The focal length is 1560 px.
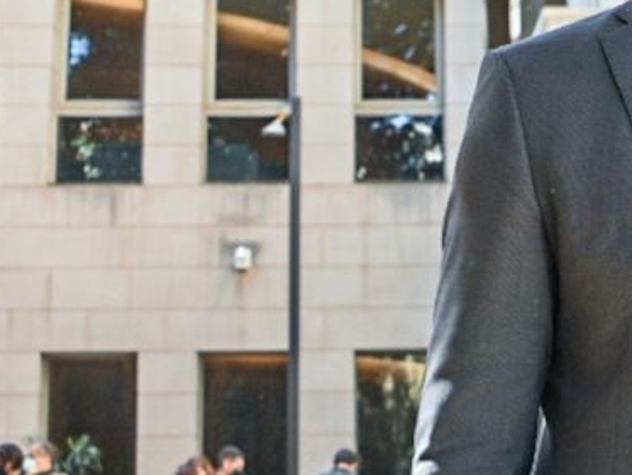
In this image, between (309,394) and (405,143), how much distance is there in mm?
3609

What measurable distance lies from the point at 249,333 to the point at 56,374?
2.62 metres

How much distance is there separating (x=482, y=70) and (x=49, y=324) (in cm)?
1811

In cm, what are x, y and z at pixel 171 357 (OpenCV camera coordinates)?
(-183, 151, 1977)

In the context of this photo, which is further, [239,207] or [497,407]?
[239,207]

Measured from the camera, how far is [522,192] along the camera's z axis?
1.96 metres

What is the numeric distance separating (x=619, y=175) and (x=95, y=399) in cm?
1851

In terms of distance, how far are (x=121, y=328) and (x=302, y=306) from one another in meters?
2.32

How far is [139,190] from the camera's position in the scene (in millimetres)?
20154

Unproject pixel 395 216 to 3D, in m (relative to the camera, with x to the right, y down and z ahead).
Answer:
(1.02, -0.27, 20.06)

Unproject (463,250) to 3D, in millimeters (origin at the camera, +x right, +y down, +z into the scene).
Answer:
(186, 16, 1967)

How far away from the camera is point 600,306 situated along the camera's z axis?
1899 millimetres

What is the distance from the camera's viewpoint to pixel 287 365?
19.6 metres

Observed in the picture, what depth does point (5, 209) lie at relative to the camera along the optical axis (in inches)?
792

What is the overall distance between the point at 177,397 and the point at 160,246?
195cm

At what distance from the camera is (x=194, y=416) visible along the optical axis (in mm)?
19623

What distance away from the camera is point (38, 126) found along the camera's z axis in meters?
20.4

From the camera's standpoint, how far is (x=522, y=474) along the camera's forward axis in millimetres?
1904

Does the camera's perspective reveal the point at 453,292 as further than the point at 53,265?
No

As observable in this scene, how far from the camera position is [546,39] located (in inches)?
82.3

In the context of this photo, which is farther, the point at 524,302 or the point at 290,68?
the point at 290,68
